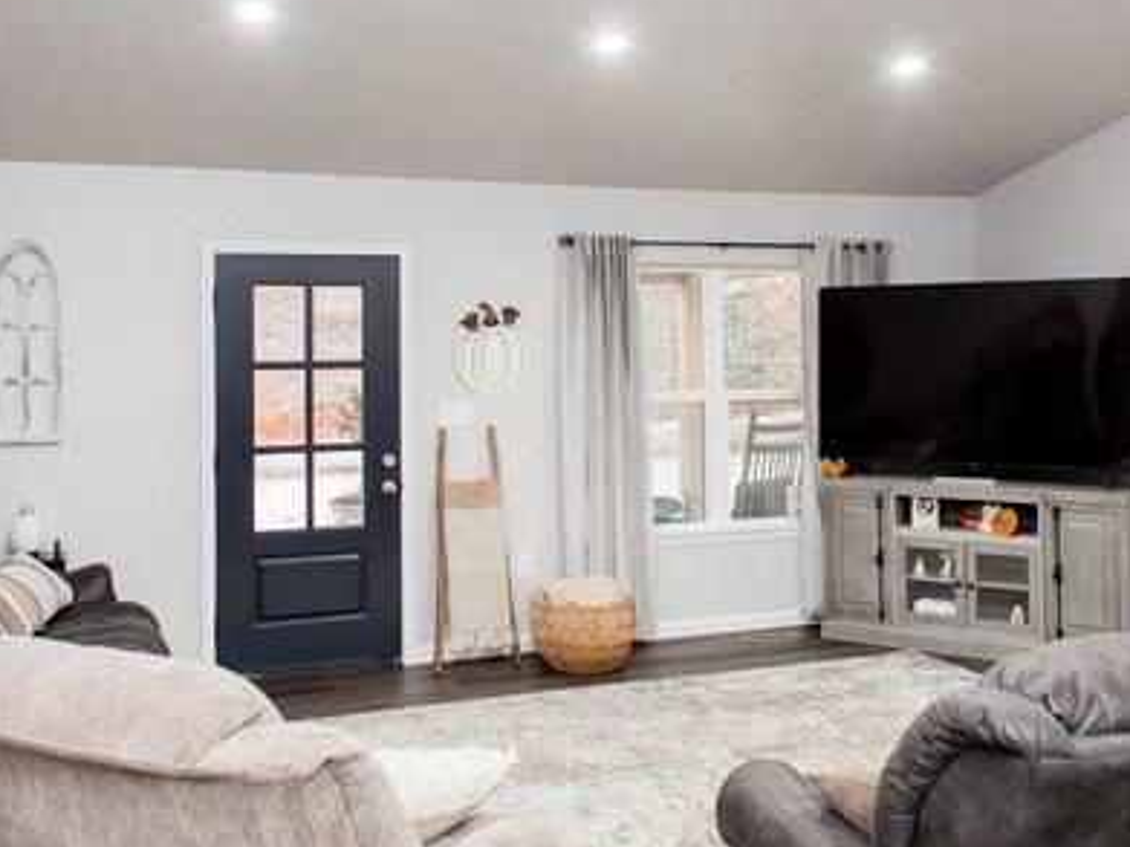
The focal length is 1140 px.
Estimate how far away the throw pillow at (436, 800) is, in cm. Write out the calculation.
Edge pixels: (377, 759), (517, 759)
Actual span: about 25.3 cm
Apparent span = 517 - 377 = 140 px
Distance from the camera = focal length * actual span / apparent span = 1140 * 25.3 / 140 = 206.0 cm
